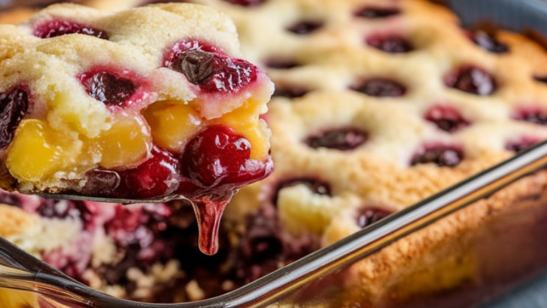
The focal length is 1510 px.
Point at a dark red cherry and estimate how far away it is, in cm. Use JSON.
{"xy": [209, 66], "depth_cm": 36.0}
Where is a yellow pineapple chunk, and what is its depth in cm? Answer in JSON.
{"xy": [41, 150], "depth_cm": 35.1}
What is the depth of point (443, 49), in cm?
48.6
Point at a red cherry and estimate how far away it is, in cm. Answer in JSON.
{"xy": [216, 156], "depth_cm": 35.4}
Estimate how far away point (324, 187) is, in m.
0.427
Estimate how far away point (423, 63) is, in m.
0.477
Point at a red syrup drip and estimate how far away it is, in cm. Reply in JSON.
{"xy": [209, 221], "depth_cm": 37.4}
